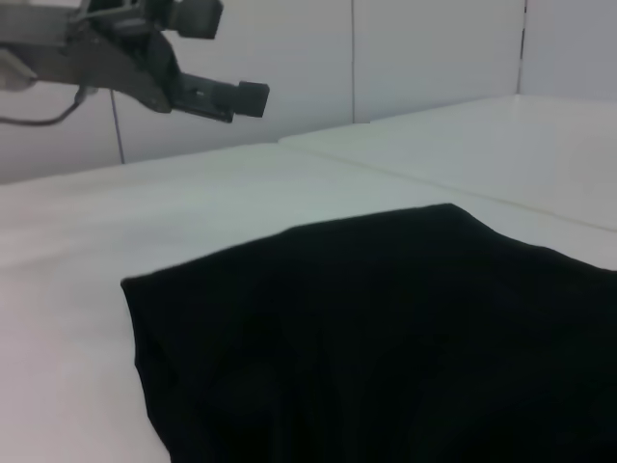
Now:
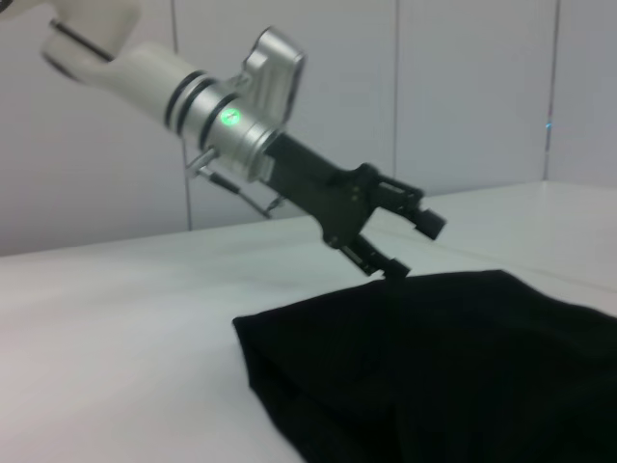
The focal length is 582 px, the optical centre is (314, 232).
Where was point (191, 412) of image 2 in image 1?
[51, 407]
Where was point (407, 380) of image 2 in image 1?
[321, 351]
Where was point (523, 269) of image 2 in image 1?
[480, 199]
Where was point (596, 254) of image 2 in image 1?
[562, 177]
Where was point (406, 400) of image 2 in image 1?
[314, 380]
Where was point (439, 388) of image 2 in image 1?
[357, 360]
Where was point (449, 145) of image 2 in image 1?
[413, 58]
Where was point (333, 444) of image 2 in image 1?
[208, 450]
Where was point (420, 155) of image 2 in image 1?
[381, 71]
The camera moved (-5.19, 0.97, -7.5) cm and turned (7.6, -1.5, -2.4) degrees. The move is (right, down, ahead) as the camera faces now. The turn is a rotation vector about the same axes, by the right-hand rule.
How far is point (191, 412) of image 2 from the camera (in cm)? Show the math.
In image 1: (51, 407)
Lens distortion: small
Without the rotation = (51, 407) rotated by (-7.6, 1.5, 2.4) degrees = (48, 481)
Parallax in x = 48 - 191 = -143 px
Pixels from centre = 48 - 314 = -266 px
Depth = (focal length * move right - pixels from centre * move ahead) / parallax = (582 * (-5.19) - (-266) * (-7.5)) / (-143) = (-3020.58 - 1995) / (-143) = -5015.58 / (-143) = 35.1 cm
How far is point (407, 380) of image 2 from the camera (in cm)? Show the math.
In image 1: (321, 351)
Lens distortion: small
Without the rotation = (321, 351) rotated by (-7.6, 1.5, 2.4) degrees = (330, 435)
Parallax in x = 330 - 407 = -77 px
Pixels from centre = 330 - 314 = 16 px
Depth = (focal length * move right - pixels from centre * move ahead) / parallax = (582 * (-5.19) - 16 * (-7.5)) / (-77) = (-3020.58 - (-120)) / (-77) = -2900.58 / (-77) = 37.7 cm
